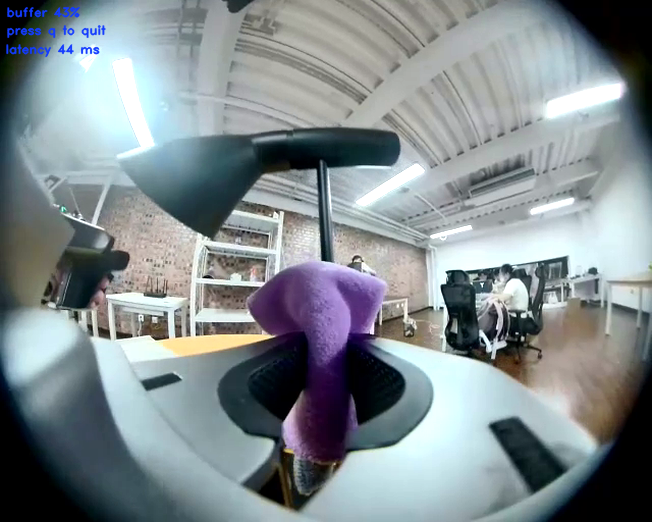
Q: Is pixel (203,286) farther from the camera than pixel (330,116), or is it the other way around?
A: pixel (203,286)
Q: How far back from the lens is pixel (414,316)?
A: 3.54 metres
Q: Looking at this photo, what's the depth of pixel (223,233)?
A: 2.03 metres
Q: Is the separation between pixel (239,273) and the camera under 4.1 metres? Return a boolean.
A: true
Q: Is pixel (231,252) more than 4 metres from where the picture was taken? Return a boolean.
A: false
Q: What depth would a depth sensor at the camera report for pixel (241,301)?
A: 2.02 metres
